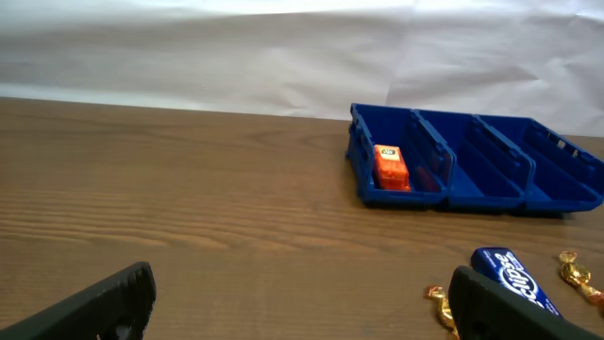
> vertical gripper-frame offset to the gold candy at pixel 435,292, in inches?
Shift 6.1 inches down to line up.
> How much farther forward along the gripper's axis is the orange box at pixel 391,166 than the fingertips, in inches?
11.6 inches in the pointing direction.
> In this wrist-cam shot, is the blue tray at pixel 492,163 on the left or the right side of the fingers?
The blue tray at pixel 492,163? right.
> Should the hand be moved left or right to match up with the orange box?
Right for the orange box.
